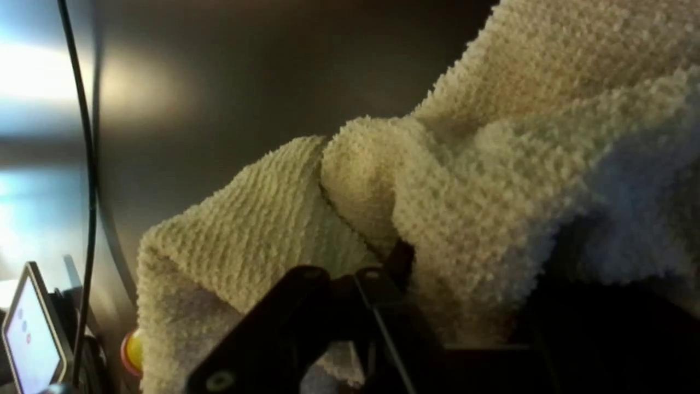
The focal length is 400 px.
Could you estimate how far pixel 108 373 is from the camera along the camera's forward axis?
595mm

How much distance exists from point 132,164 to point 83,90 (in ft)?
0.53

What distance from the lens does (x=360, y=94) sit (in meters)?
0.20

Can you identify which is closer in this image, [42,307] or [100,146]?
[100,146]

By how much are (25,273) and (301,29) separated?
82.5 cm

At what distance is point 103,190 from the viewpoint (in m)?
0.51

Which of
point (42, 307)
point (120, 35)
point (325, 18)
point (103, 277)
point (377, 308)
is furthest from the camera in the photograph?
point (42, 307)

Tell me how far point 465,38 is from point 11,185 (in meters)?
1.14

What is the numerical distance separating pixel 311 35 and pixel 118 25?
29.5 cm

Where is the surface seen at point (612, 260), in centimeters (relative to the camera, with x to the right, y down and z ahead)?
(7.1, 1.7, 11.0)

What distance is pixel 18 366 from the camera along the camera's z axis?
2.477 feet

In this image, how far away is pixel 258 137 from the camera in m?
0.26

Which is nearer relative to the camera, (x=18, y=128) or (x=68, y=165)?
(x=68, y=165)

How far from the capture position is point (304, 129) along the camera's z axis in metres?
0.23

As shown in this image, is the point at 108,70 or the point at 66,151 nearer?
the point at 108,70

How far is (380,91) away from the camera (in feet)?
0.62

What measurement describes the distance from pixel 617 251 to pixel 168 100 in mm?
348

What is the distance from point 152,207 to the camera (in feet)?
1.33

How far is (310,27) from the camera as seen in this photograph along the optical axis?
0.22m

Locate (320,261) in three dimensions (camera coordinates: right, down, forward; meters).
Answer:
(-0.012, 0.022, 0.145)

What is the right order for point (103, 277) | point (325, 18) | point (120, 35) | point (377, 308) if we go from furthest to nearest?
point (103, 277) > point (120, 35) > point (325, 18) > point (377, 308)

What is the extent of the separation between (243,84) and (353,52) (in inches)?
3.94

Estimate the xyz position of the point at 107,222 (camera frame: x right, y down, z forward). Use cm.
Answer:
(-31.6, 3.1, 51.8)
